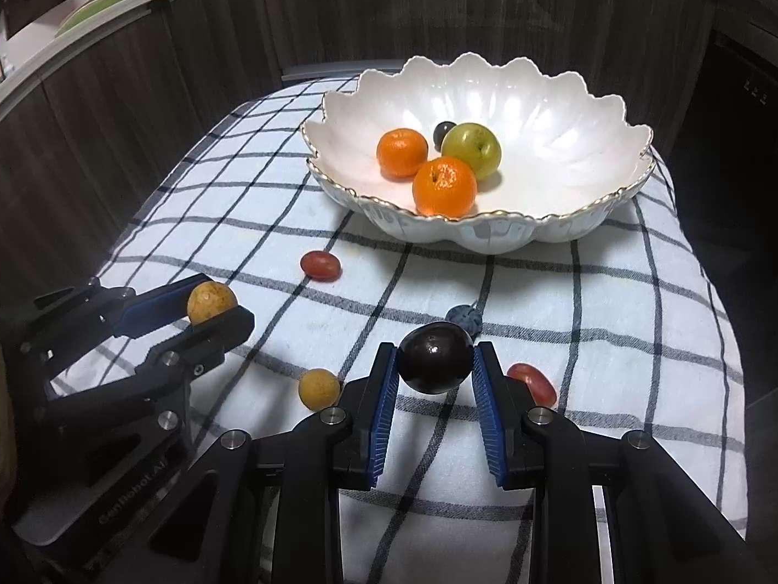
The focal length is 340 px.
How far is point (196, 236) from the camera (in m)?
0.253
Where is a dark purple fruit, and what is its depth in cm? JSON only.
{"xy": [435, 357], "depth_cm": 10.8}
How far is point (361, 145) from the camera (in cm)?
29.6
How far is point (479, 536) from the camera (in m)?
0.117
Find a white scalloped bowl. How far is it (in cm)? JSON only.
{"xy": [572, 162], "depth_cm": 28.9}
